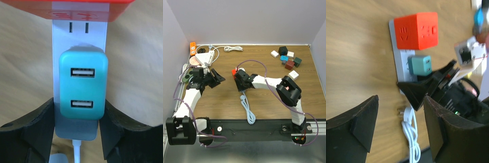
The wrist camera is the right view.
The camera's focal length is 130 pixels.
Projected onto the approach axis, the distance from the fingertips to the teal plug at (420, 65) comes to 4.6 in.
The lateral correction needed for the orange cube adapter at (416, 30) is to the right.
The along-axis distance from the fingertips to the orange cube adapter at (416, 30) works out to 4.8 in.
To center on the teal plug at (420, 65), the arm must translate right.
